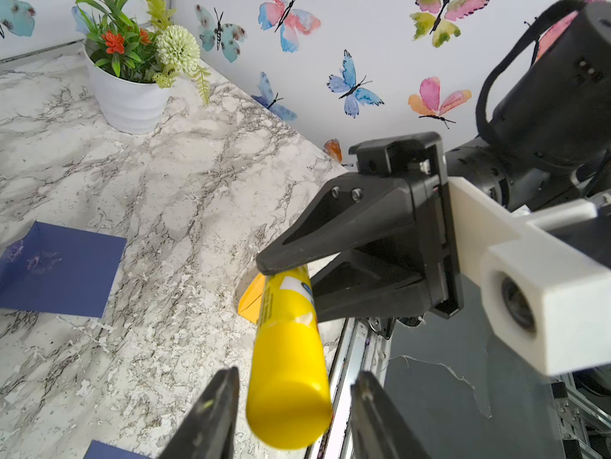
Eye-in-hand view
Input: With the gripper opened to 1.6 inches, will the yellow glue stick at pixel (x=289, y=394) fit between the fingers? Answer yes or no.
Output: Yes
